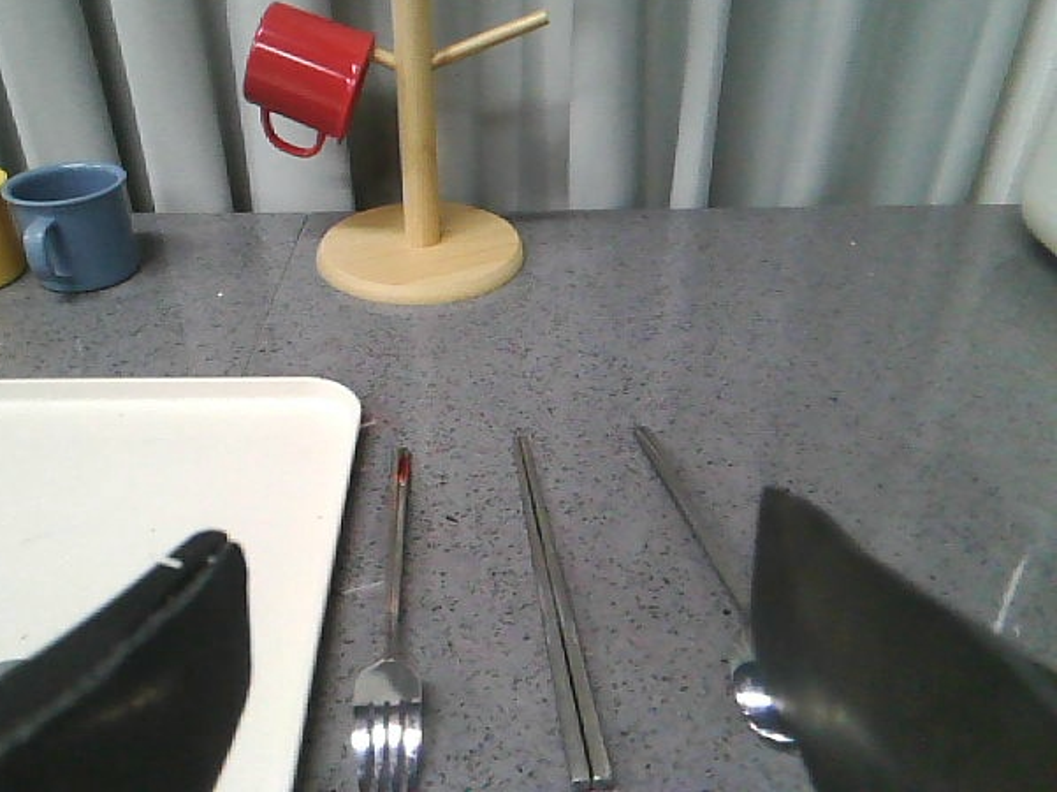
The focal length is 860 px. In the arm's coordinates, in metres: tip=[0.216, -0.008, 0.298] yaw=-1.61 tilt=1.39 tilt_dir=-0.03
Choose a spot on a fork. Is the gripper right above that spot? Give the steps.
Fork: at (386, 740)
Going straight down, the gripper lands: below the picture
Gap right in the picture ≈ -0.050 m
Gap up in the picture ≈ 0.107 m
Picture right, in the arm's axes = (cos(yaw), sin(yaw)) = (cos(-1.61), sin(-1.61)) = (-0.039, -0.999)
Picture up, in the arm's axes = (-sin(yaw), cos(yaw)) = (0.999, -0.039)
Move = gap right × picture right + gap up × picture up = -0.050 × (-0.039, -0.999) + 0.107 × (0.999, -0.039) = (0.109, 0.046) m
New position = tip + move = (0.216, -0.008) + (0.109, 0.046) = (0.325, 0.038) m
Length of the move = √(0.109² + 0.046²) = 0.118 m
Lined up (within 0.02 m)? 0.118 ≥ 0.02, so no
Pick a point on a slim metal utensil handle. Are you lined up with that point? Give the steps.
Slim metal utensil handle: at (401, 474)
Going straight down, the gripper lands: below the picture
Gap right in the picture ≈ -0.058 m
Gap up in the picture ≈ 0.248 m
Picture right, in the arm's axes = (cos(yaw), sin(yaw)) = (cos(-1.61), sin(-1.61)) = (-0.039, -0.999)
Picture up, in the arm's axes = (-sin(yaw), cos(yaw)) = (0.999, -0.039)
Move = gap right × picture right + gap up × picture up = -0.058 × (-0.039, -0.999) + 0.248 × (0.999, -0.039) = (0.250, 0.048) m
New position = tip + move = (0.216, -0.008) + (0.250, 0.048) = (0.466, 0.040) m
Length of the move = √(0.250² + 0.048²) = 0.255 m
Lined up (within 0.02 m)? 0.255 ≥ 0.02, so no
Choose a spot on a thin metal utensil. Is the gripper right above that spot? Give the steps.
Thin metal utensil: at (586, 752)
Going straight down, the gripper lands: below the picture
Gap right in the picture ≈ 0.018 m
Gap up in the picture ≈ 0.104 m
Picture right, in the arm's axes = (cos(yaw), sin(yaw)) = (cos(-1.61), sin(-1.61)) = (-0.039, -0.999)
Picture up, in the arm's axes = (-sin(yaw), cos(yaw)) = (0.999, -0.039)
Move = gap right × picture right + gap up × picture up = 0.018 × (-0.039, -0.999) + 0.104 × (0.999, -0.039) = (0.103, -0.022) m
New position = tip + move = (0.216, -0.008) + (0.103, -0.022) = (0.319, -0.030) m
Length of the move = √(0.103² + (-0.022)²) = 0.105 m
Lined up (within 0.02 m)? 0.105 ≥ 0.02, so no
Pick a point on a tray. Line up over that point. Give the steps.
Tray: at (69, 483)
Going straight down, the gripper lands: below the picture
Gap right in the picture ≈ -0.217 m
Gap up in the picture ≈ 0.244 m
Picture right, in the arm's axes = (cos(yaw), sin(yaw)) = (cos(-1.61), sin(-1.61)) = (-0.039, -0.999)
Picture up, in the arm's axes = (-sin(yaw), cos(yaw)) = (0.999, -0.039)
Move = gap right × picture right + gap up × picture up = -0.217 × (-0.039, -0.999) + 0.244 × (0.999, -0.039) = (0.252, 0.207) m
New position = tip + move = (0.216, -0.008) + (0.252, 0.207) = (0.468, 0.199) m
Length of the move = √(0.252² + 0.207²) = 0.326 m
Lined up before the move (within 0.02 m)? 0.326 ≥ 0.02, so no
